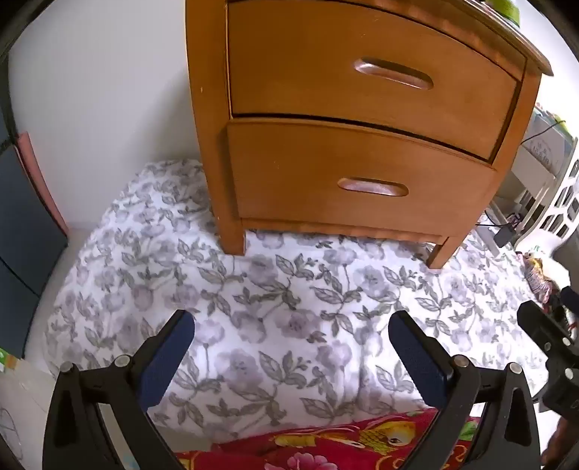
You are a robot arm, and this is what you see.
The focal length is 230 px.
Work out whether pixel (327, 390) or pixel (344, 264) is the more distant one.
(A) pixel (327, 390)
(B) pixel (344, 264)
B
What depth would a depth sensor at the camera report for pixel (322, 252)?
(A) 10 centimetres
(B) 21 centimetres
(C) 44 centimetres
C
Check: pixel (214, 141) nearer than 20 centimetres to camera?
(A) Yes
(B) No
B
